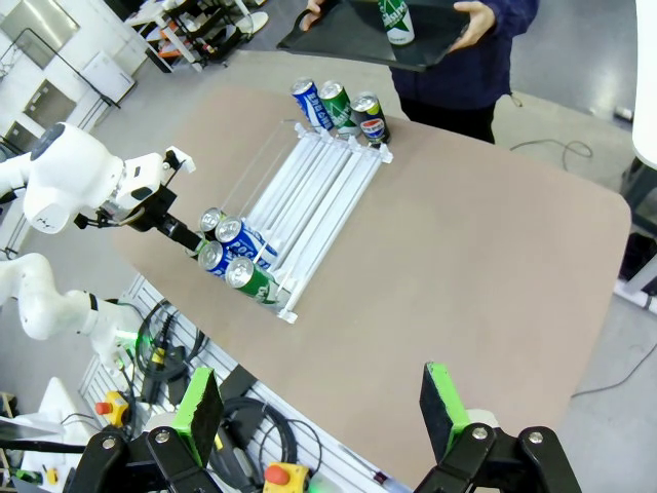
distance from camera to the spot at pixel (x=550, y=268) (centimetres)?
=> 52.9 centimetres.
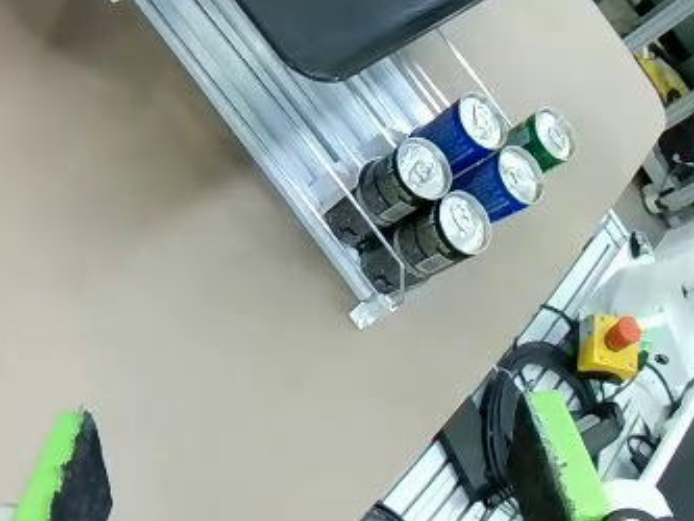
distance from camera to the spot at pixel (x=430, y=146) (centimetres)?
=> 58.7 centimetres.
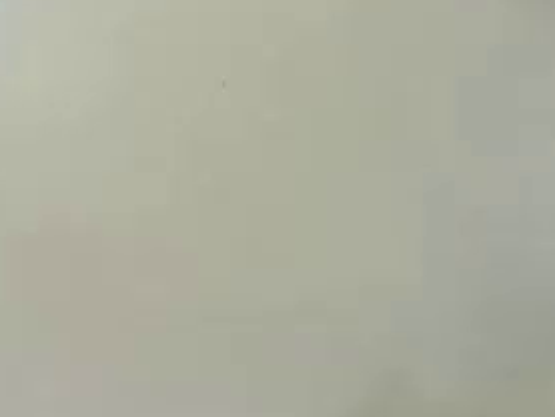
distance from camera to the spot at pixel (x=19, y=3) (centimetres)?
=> 34.1 centimetres.
